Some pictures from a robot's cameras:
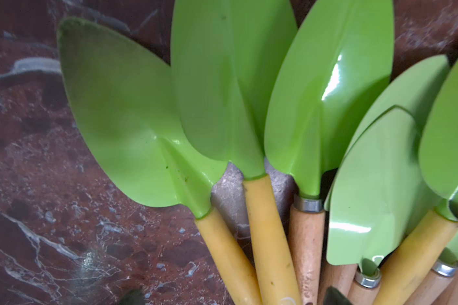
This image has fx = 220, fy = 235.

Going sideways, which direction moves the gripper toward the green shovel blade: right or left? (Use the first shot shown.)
left

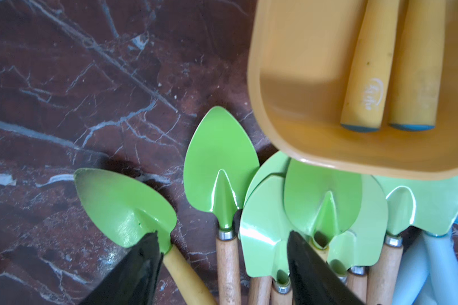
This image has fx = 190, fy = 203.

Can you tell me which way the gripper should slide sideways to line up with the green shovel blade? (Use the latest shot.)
left

